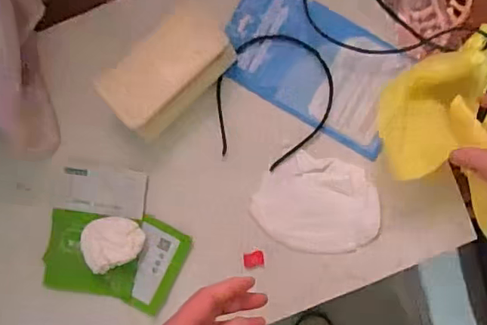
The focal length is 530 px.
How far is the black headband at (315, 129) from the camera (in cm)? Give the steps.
Edge pixels: (272, 34), (272, 171)
True span ≈ 15.3 cm
Span in pixels = 171 - 34 = 137 px
Distance from the camera = focal length · true span / span in pixels = 530 · 15.3 / 137 = 59.2 cm
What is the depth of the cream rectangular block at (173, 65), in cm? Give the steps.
Edge pixels: (117, 117), (221, 24)
True span ≈ 14.8 cm
Span in pixels = √((221 - 117)² + (117 - 24)²) = 140 px
Distance from the camera = focal length · true span / span in pixels = 530 · 14.8 / 140 = 56.0 cm
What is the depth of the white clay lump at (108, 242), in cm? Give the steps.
Edge pixels: (79, 244), (144, 244)
True span ≈ 7.1 cm
Span in pixels = 144 - 79 = 65 px
Distance from the camera = focal length · true span / span in pixels = 530 · 7.1 / 65 = 57.9 cm
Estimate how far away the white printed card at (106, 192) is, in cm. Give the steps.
Edge pixels: (54, 185), (146, 198)
True span ≈ 10.3 cm
Span in pixels = √((146 - 54)² + (198 - 185)²) = 93 px
Distance from the camera = focal length · true span / span in pixels = 530 · 10.3 / 93 = 58.7 cm
